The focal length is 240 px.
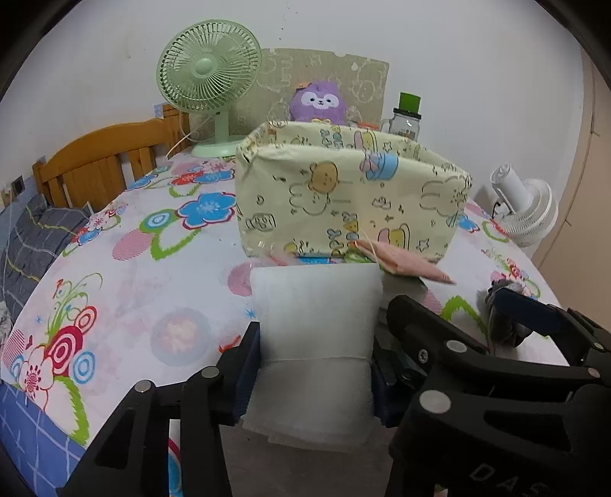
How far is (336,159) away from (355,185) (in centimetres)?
2.4

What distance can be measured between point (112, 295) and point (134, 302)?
0.101 ft

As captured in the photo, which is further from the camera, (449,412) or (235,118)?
(235,118)

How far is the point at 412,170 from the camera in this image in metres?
0.15

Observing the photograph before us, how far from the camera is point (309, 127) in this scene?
254 millimetres

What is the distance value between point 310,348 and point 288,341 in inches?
0.40

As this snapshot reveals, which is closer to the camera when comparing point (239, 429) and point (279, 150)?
point (239, 429)

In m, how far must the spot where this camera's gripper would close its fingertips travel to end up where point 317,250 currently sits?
0.09

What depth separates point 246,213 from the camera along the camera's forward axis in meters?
0.17

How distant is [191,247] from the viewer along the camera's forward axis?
0.688 ft

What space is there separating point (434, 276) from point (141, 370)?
18.6 centimetres

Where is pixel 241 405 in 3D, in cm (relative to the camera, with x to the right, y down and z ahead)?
(-2.3, 4.8, 6.9)

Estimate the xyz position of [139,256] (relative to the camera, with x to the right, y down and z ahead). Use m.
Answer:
(-0.170, -0.011, 0.193)

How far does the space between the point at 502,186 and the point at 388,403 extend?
78.3cm

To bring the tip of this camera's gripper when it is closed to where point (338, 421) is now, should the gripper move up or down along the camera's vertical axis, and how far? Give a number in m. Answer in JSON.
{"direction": "down", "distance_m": 0.027}

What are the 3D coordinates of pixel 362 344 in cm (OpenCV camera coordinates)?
(2.3, 3.2, 9.3)

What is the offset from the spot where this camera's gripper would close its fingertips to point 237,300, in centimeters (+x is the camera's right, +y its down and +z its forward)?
(-5.2, -1.0, 3.7)

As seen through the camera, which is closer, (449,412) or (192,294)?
(449,412)

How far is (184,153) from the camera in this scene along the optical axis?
0.49m

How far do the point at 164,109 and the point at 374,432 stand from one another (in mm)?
782

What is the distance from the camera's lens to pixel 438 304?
17.7cm

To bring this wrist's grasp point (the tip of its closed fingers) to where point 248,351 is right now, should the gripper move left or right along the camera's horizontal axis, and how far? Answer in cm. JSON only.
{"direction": "left", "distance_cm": 2.3}

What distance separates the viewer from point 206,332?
5.66 inches

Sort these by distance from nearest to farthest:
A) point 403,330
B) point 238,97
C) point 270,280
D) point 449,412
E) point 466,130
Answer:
point 449,412 → point 403,330 → point 270,280 → point 238,97 → point 466,130

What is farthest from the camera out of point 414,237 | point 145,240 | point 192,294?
point 145,240

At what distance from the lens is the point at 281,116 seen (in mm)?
548

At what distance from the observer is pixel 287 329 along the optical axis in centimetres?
10.1
